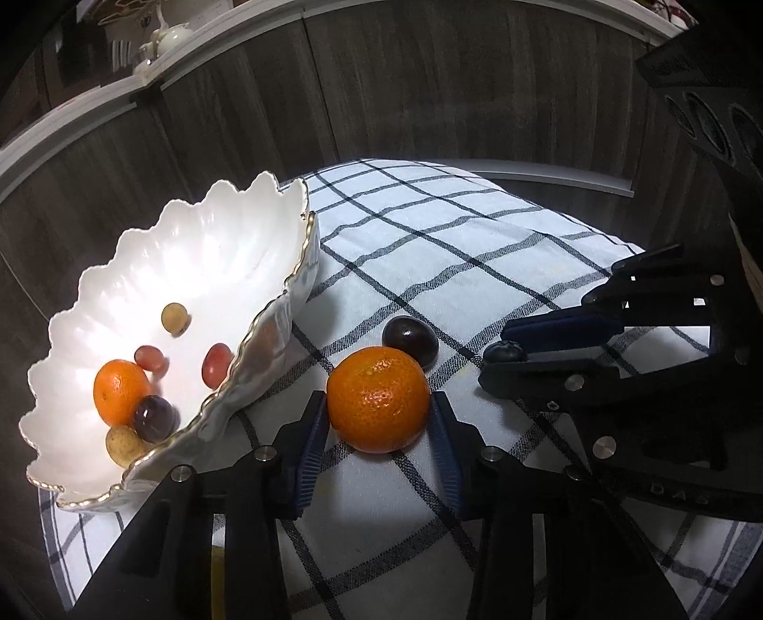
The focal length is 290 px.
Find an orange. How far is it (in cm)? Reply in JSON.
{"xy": [377, 392], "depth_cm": 10.3}
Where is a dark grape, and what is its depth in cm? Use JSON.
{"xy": [155, 420], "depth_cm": 11.9}
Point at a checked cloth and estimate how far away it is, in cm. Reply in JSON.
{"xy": [427, 242], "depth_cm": 20.9}
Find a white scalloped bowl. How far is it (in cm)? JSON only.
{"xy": [237, 257], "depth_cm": 23.1}
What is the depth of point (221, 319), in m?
0.190
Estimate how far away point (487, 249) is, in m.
0.191
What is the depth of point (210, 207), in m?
0.229
